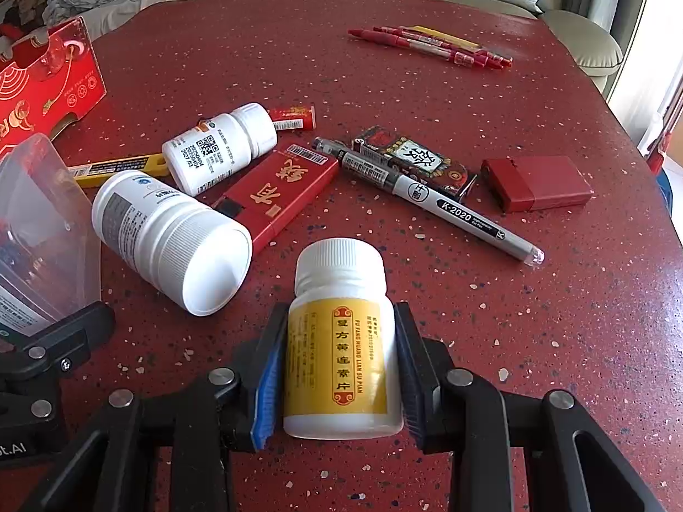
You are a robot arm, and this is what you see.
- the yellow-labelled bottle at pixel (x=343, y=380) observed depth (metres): 0.083
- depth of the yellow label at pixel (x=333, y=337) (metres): 0.091
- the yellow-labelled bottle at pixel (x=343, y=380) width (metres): 0.031
